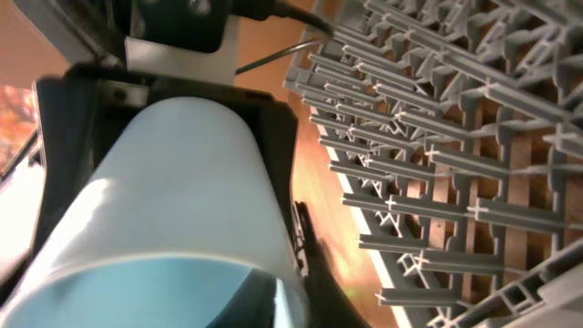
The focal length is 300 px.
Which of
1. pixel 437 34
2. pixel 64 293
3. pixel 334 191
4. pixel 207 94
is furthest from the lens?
pixel 334 191

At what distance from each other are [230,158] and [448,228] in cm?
26.6

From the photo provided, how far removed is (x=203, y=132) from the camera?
105 mm

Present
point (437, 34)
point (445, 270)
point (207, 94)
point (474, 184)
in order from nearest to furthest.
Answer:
point (207, 94) → point (445, 270) → point (474, 184) → point (437, 34)

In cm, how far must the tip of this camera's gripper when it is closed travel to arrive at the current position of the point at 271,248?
2.6

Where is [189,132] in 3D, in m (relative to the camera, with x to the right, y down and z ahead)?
(-0.035, -0.011, 0.103)

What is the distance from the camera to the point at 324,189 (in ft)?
1.772

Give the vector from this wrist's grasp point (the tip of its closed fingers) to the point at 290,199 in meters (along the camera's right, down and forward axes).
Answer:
(0.001, -0.020, 0.025)

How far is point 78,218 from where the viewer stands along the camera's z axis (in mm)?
70

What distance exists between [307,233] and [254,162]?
0.490 m

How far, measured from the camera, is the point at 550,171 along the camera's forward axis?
0.202 meters

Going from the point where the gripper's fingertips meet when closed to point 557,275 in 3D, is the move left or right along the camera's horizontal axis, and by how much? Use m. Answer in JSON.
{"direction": "right", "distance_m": 0.177}

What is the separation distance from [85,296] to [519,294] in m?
0.264

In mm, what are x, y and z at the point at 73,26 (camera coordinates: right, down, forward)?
(-130, -82, 176)

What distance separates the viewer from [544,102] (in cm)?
19.2

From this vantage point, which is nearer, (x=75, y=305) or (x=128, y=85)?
(x=75, y=305)

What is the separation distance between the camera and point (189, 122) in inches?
4.27

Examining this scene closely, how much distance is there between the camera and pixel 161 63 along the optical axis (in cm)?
14.6

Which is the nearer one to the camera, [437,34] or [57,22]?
[57,22]

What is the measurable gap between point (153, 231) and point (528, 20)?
32.3 centimetres

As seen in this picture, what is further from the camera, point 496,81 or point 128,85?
point 496,81

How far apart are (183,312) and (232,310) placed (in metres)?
0.053

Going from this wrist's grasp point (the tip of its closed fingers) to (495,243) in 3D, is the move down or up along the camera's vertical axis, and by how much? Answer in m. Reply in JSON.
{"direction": "down", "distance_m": 0.029}

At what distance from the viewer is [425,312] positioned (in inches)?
11.26

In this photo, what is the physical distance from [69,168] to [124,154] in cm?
1.7

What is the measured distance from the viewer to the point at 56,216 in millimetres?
83

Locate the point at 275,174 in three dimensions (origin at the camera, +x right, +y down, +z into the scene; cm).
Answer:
(-0.6, 0.5, 12.4)
